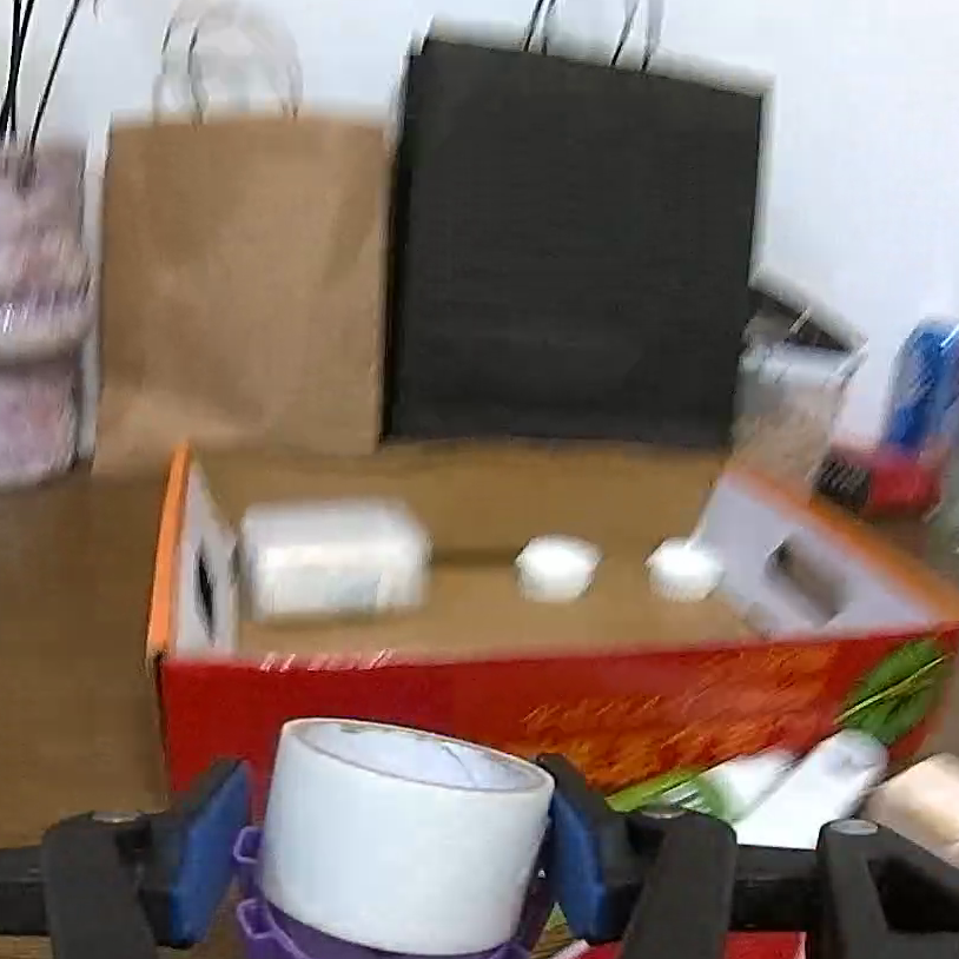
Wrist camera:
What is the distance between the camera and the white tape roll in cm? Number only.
11.0
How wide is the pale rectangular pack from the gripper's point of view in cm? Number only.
9.3
